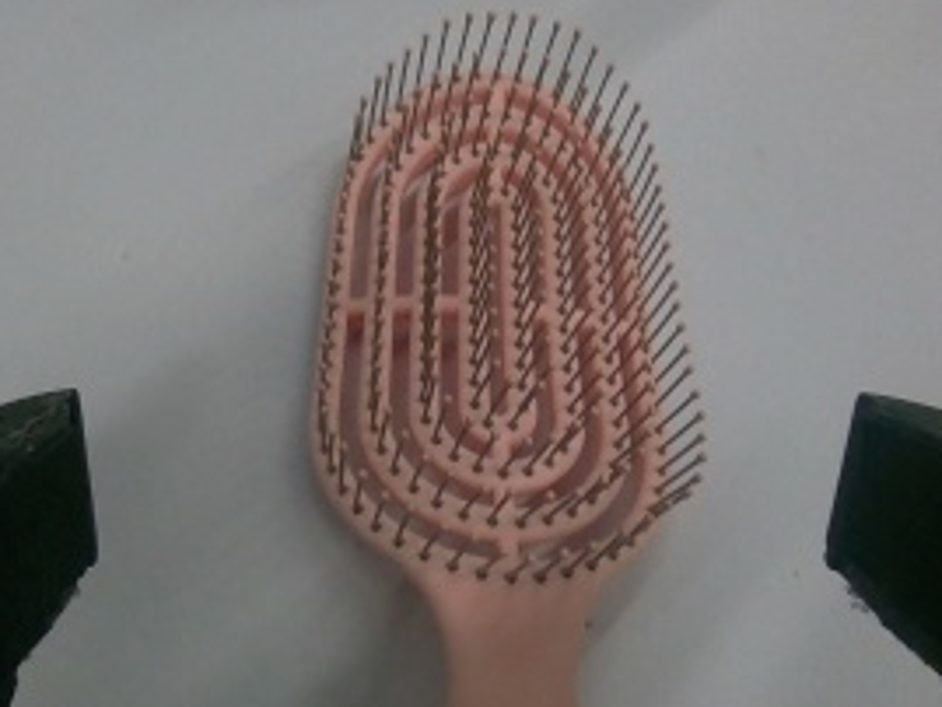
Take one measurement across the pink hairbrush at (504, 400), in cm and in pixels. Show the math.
True size ≈ 8.4 cm
Edges: (316, 400), (695, 400)
Apparent size = 695 − 316 = 379 px
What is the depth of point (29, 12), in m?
0.208
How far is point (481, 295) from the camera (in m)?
0.162
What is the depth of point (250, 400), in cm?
16.1
